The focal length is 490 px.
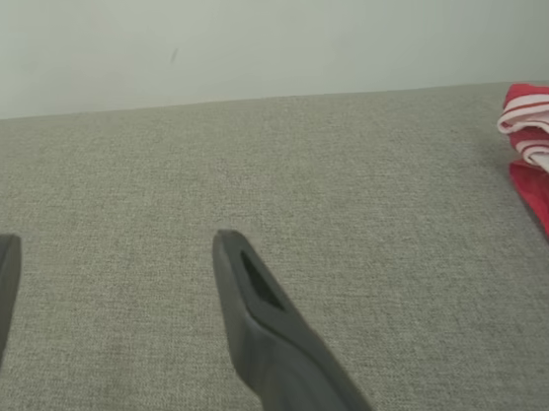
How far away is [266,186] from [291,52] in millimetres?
290

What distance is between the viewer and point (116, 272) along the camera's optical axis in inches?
8.34

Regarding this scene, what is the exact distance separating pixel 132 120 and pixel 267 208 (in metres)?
0.15

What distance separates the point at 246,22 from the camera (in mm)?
509

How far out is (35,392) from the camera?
157mm

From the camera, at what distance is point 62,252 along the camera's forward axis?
22.1 centimetres

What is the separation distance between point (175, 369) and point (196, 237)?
0.255 ft

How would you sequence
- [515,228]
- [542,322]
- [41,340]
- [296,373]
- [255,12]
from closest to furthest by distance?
[296,373]
[41,340]
[542,322]
[515,228]
[255,12]

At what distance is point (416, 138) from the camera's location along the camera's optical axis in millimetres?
325

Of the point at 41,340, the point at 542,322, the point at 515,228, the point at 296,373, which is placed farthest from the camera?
the point at 515,228

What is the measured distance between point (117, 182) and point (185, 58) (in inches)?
11.25

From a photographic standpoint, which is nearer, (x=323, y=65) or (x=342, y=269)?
(x=342, y=269)

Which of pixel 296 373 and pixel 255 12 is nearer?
pixel 296 373

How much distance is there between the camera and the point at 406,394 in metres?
0.17

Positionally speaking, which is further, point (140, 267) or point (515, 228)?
point (515, 228)

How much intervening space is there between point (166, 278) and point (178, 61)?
36.8 centimetres

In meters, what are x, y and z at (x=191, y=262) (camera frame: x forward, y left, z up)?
(0.221, 0.037, -0.026)

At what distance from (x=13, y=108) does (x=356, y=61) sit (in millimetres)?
386

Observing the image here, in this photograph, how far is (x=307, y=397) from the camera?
0.07m

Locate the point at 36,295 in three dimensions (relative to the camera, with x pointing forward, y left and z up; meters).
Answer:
(0.196, 0.104, -0.040)

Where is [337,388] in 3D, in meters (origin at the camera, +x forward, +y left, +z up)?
(0.076, -0.009, -0.028)

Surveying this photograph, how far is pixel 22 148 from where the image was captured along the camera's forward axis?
318mm

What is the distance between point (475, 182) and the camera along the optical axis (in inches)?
11.06
